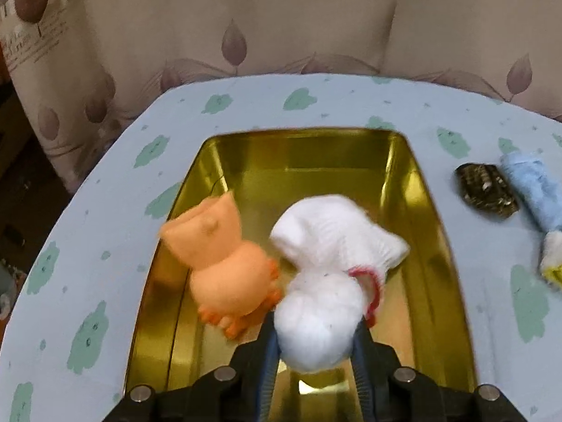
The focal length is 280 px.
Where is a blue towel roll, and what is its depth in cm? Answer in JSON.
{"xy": [540, 191], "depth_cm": 21.7}
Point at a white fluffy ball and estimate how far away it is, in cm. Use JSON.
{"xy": [317, 323], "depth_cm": 10.1}
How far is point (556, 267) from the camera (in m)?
0.17
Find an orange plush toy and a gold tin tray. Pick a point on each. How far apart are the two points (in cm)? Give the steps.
Orange plush toy: at (227, 267), depth ≈ 15.1 cm
Gold tin tray: at (434, 221), depth ≈ 16.8 cm
Difference in the image plane ≈ 12.7 cm
Depth difference = 16.8 − 15.1 = 1.7 cm
Distance = √(difference in the image plane² + depth difference²) = √(12.7² + 1.7²) = 12.8 cm
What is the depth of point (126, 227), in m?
0.23
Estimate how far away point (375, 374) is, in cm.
7.5
